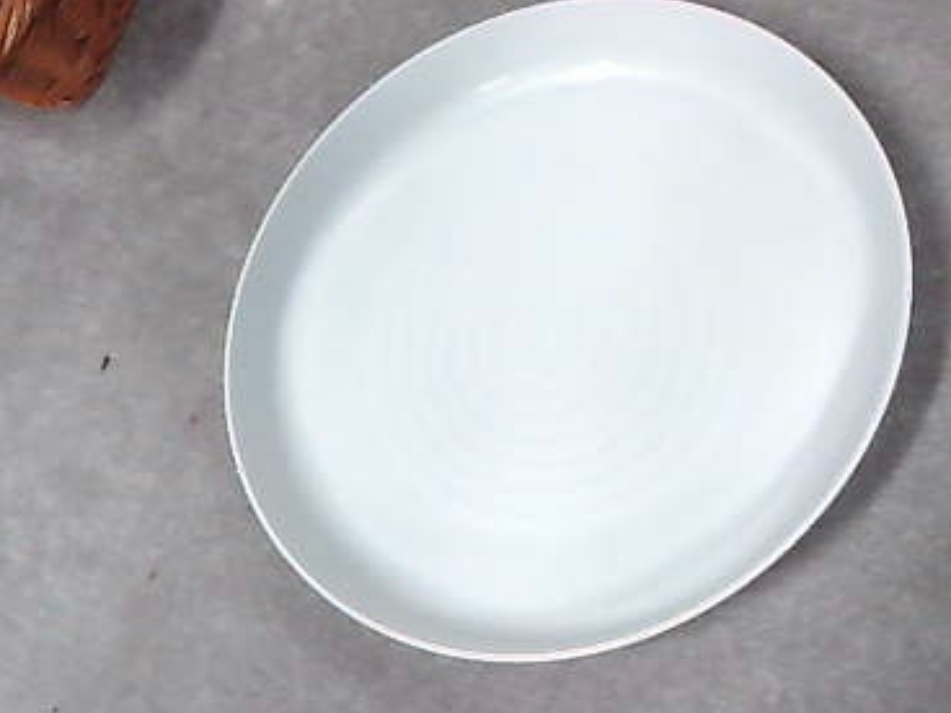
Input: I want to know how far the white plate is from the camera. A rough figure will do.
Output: 13 inches
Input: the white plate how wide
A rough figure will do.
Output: 7 inches
